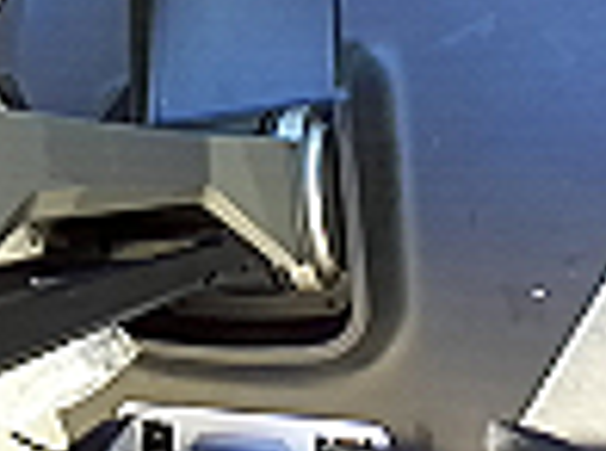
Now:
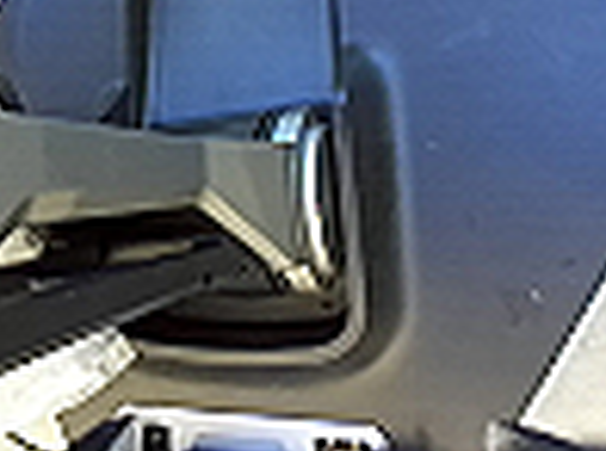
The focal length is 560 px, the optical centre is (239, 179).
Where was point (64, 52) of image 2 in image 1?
[63, 54]
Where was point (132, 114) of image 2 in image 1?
[134, 112]
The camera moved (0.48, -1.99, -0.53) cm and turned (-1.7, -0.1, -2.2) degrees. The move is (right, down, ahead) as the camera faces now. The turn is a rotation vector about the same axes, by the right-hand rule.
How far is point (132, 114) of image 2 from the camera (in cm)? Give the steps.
In image 1: (134, 112)
Lens distortion: small
With the camera's turn undone = (134, 112) rotated by (1.7, 0.1, 2.2) degrees = (138, 91)
Parallax in y = 91 − 114 = -23 px
Pixels from centre = 91 − 179 = -88 px
Depth = (focal length × move down − pixels from centre × move ahead) / parallax = (560 × (-1.99) − (-88) × (-0.53)) / (-23) = (-1114.4 − 46.64) / (-23) = -1161.04 / (-23) = 50.5 cm
